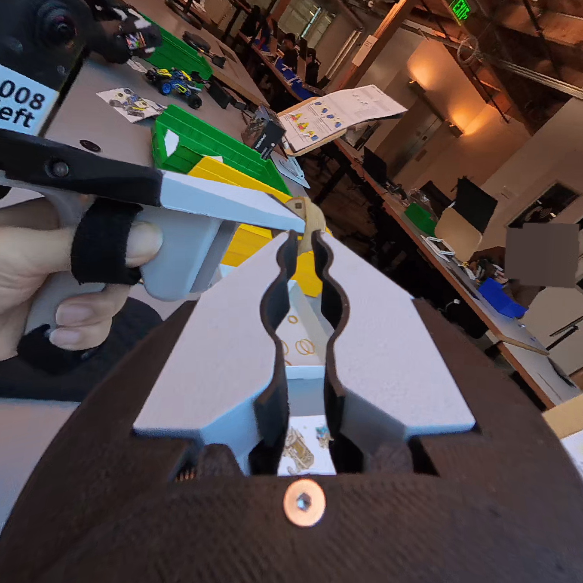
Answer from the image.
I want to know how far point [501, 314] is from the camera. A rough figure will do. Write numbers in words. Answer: One hundred ninety-four centimetres.
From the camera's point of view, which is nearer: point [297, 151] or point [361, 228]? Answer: Point [297, 151].
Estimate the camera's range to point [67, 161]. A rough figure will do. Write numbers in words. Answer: Thirteen centimetres.
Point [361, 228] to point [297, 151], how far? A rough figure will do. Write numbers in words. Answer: Three hundred twenty-one centimetres.
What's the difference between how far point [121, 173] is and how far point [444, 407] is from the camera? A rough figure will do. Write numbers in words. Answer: Seven centimetres.
